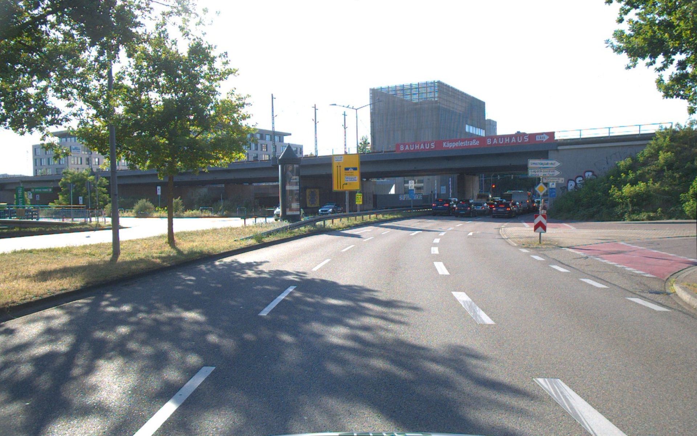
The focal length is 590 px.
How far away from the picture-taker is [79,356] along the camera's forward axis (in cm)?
614

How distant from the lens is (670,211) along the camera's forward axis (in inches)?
1641

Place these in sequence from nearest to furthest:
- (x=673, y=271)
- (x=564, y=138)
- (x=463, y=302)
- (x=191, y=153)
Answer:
(x=463, y=302), (x=673, y=271), (x=191, y=153), (x=564, y=138)

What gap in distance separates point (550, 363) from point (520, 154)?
5769cm

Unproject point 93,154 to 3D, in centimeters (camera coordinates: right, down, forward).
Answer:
(-936, -206, 2102)

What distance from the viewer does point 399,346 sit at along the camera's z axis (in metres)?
6.86

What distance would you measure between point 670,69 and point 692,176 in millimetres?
39302

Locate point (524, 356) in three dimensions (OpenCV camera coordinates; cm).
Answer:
(187, 149, 644)

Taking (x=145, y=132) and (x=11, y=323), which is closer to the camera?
(x=11, y=323)

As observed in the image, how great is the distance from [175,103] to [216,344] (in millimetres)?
13854

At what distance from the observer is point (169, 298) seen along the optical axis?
9972mm

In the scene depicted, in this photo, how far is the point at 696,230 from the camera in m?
31.7

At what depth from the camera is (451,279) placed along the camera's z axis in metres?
13.4

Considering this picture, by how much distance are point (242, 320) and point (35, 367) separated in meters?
2.99

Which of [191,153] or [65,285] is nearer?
[65,285]

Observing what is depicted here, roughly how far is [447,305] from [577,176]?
167 feet

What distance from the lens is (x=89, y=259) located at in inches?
620

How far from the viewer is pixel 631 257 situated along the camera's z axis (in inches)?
772

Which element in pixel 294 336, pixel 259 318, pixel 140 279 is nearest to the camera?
pixel 294 336

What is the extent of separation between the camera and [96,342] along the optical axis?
22.1ft

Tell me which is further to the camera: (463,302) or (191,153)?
(191,153)

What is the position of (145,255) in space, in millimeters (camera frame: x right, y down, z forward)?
(-5899, 1111, 16549)

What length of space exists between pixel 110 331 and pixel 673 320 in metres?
8.01
